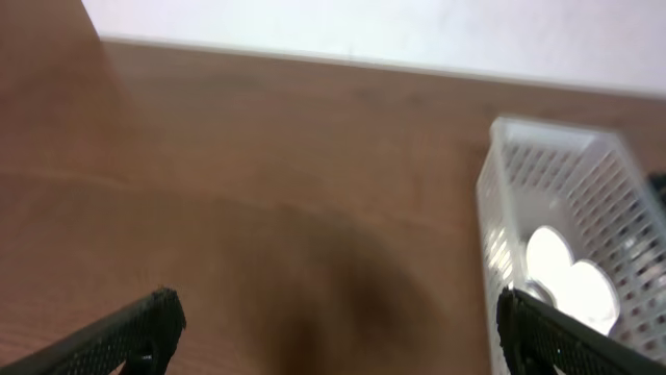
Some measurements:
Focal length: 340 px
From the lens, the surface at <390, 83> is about 0.568 metres away.
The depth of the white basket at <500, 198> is 0.326 metres.
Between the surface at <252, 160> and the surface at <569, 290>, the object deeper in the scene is the surface at <252, 160>.
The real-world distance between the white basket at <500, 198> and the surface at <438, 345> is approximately 0.148 metres.
